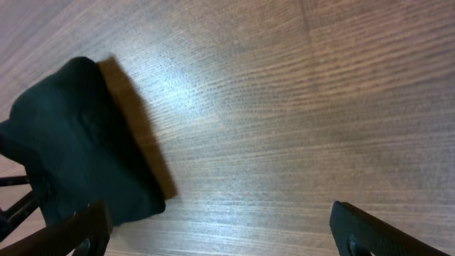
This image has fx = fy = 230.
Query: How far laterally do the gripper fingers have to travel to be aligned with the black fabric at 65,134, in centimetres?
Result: Looks like 14.3 cm to the left.
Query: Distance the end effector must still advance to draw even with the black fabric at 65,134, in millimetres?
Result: 110 mm.
